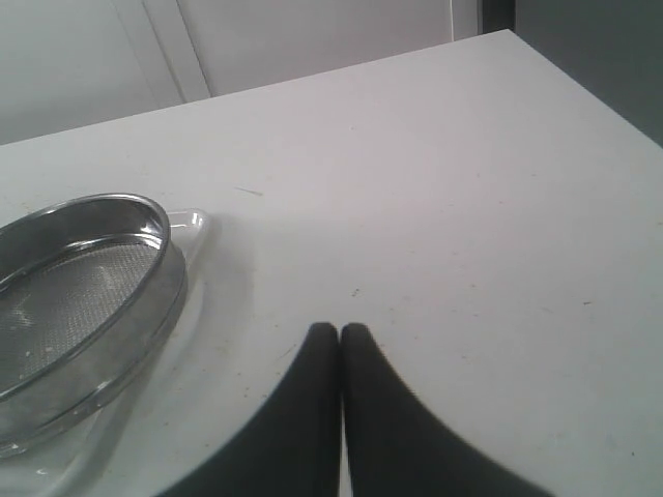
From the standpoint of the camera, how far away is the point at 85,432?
0.300 m

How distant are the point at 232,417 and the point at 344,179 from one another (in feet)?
0.812

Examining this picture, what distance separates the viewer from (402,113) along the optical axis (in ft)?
1.836

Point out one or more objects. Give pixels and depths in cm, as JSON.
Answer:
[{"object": "sieve", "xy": [141, 307], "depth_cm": 30.6}]

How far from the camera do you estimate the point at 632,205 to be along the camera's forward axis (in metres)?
0.372

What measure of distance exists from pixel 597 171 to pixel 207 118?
1.494ft

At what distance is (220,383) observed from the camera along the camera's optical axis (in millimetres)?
318

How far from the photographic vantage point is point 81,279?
42.5cm

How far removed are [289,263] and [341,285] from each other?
0.051 meters

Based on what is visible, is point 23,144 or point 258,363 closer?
point 258,363

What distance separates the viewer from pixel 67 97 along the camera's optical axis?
1001 mm

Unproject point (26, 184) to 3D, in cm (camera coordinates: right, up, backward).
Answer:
(-35.6, 5.1, -60.6)

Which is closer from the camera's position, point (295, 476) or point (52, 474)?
point (295, 476)

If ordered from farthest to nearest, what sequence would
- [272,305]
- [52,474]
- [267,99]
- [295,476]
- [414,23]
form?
[414,23] > [267,99] > [272,305] > [52,474] > [295,476]

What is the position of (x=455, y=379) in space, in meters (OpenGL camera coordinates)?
(0.070, -0.085, -0.287)

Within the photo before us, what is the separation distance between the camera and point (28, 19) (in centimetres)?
90.2

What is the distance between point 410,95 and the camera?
1.938 ft

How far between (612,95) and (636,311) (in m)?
0.381
